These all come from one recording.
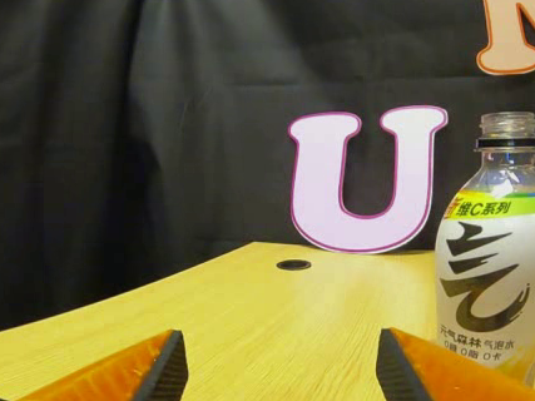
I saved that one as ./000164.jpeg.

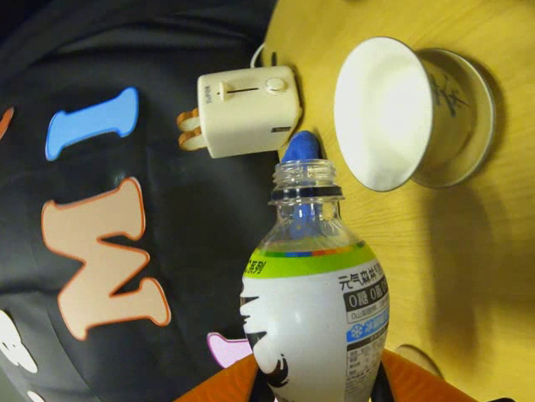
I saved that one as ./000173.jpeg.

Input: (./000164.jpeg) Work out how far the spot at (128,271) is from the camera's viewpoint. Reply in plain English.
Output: 0.839 meters from the camera.
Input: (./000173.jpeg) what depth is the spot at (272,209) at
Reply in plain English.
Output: Around 0.720 meters.
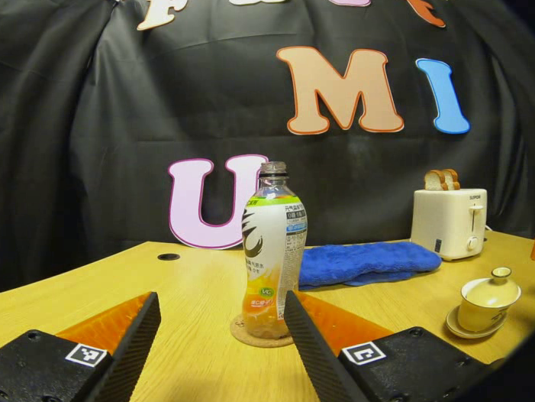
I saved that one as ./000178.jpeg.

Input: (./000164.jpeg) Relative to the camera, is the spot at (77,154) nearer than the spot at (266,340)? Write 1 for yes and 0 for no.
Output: 0
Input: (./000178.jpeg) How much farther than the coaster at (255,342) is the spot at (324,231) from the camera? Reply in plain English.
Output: Just about 0.520 meters.
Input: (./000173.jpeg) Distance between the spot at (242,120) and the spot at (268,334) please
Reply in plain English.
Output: I get 0.455 meters.
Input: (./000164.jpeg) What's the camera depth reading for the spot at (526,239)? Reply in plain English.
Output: Roughly 0.143 meters from the viewpoint.
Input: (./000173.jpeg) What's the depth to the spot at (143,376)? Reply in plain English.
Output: It's 0.550 meters away.
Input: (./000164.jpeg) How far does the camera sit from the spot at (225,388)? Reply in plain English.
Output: 0.287 meters, roughly.
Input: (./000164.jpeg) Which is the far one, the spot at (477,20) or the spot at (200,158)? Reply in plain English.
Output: Farther: the spot at (200,158)
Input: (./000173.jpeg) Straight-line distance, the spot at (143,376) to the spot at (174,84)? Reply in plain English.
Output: Straight line: 0.921 meters.
